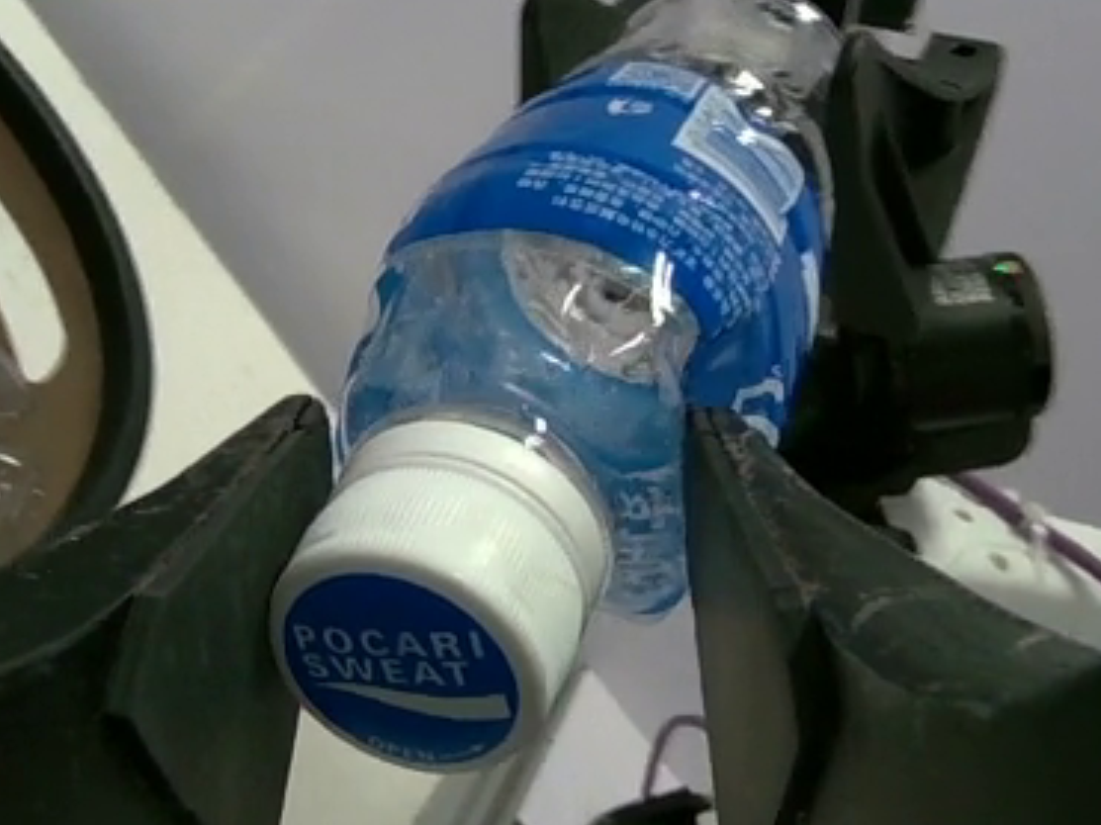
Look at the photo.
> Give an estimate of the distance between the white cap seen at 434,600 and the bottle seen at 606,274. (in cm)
roughly 5.0 cm
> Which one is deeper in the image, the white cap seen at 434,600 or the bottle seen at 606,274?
the bottle
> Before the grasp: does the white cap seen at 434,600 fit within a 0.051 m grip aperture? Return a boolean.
true
